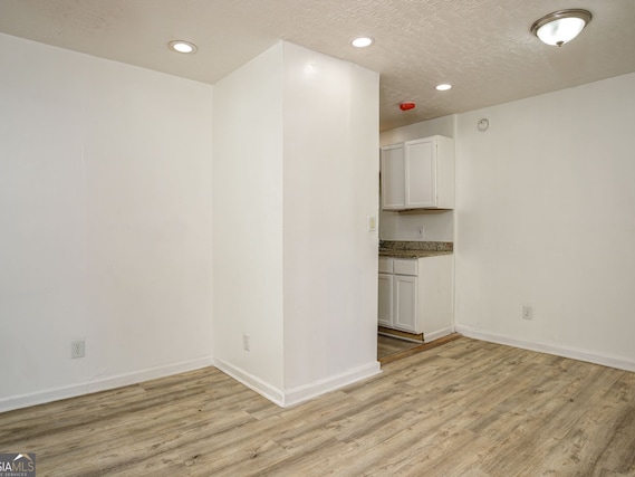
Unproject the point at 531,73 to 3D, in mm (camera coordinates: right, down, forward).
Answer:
(1813, -1397, 3190)

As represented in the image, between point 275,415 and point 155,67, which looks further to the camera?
point 155,67

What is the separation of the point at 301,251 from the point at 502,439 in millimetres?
1687

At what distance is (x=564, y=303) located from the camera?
360cm

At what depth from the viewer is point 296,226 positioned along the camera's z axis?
106 inches

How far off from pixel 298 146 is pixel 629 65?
2.77 meters

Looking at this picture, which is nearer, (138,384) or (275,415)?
(275,415)

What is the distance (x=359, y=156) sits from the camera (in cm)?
309

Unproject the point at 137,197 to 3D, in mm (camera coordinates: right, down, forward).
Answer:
(-1441, -331, 3060)

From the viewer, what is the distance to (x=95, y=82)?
2879mm

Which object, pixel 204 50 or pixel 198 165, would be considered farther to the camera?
pixel 198 165

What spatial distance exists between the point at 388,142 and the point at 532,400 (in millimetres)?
3450

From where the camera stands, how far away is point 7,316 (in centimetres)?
257

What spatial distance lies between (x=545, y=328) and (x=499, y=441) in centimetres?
199

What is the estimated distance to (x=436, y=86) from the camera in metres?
3.50

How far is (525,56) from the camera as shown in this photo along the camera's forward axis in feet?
9.44

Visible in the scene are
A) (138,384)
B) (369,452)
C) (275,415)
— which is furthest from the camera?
(138,384)

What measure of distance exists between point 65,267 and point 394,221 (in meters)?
3.62

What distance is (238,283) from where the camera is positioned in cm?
313

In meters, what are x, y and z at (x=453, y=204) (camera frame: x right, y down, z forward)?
(1.58, -0.39, 4.39)

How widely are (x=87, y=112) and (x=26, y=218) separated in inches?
34.7

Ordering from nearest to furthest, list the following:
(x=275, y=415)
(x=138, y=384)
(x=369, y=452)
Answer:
(x=369, y=452) < (x=275, y=415) < (x=138, y=384)

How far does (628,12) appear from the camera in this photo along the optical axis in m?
2.25
